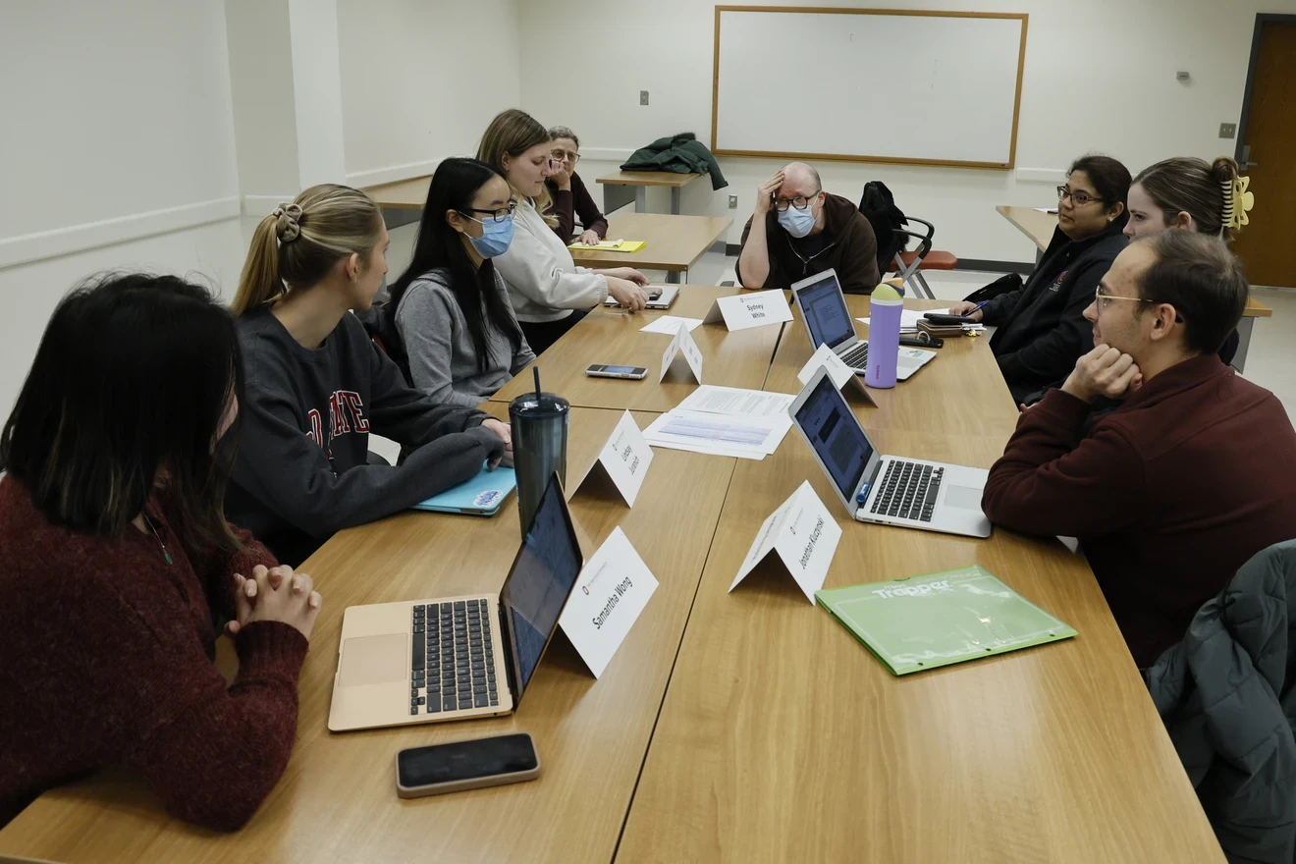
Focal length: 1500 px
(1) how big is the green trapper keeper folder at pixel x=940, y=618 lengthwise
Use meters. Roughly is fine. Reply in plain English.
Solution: It's 0.3 m long.
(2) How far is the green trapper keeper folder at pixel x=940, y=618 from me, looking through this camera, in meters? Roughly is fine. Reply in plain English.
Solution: The depth is 1.8 m.
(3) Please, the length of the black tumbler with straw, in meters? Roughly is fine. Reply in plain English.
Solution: I'd say 0.2 m.
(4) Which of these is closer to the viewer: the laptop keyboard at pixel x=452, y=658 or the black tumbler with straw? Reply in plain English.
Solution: The laptop keyboard, by the look of it.
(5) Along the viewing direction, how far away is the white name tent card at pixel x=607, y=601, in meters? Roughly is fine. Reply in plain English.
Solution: Estimated at 1.8 m.
